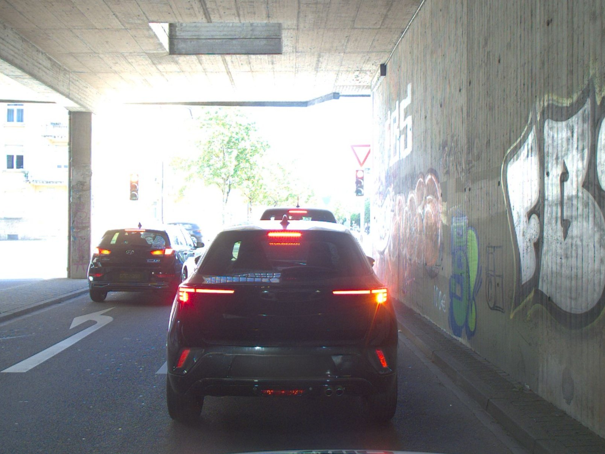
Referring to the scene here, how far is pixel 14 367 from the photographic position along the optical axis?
6502 mm

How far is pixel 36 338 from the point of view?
810cm

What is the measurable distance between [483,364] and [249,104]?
12.6 metres

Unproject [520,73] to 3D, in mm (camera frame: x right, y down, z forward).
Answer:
(2097, -1413, 5842)

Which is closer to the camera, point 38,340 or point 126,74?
point 38,340

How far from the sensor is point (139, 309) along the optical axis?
1085cm

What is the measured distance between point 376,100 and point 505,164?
31.0ft

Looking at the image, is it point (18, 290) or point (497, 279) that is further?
point (18, 290)

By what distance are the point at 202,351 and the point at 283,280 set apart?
75cm

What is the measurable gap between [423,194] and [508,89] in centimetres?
393

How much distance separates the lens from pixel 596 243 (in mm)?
4407

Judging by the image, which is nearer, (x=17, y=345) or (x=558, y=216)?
(x=558, y=216)

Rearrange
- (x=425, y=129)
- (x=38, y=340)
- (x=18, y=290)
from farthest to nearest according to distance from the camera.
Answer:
1. (x=18, y=290)
2. (x=425, y=129)
3. (x=38, y=340)

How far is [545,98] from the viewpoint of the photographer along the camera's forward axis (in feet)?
17.3

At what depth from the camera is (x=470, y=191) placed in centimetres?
746

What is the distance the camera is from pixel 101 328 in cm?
883

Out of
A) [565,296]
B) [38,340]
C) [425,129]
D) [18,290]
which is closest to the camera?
[565,296]

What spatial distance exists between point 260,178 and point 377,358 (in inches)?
2216

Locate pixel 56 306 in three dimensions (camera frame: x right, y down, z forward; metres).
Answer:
(-4.45, 1.38, 11.16)

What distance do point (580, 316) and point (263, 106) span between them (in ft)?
45.7

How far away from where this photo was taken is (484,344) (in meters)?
6.88

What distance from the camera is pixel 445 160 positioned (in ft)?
28.1

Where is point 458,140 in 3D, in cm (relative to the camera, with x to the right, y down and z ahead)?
(203, -107, 790)
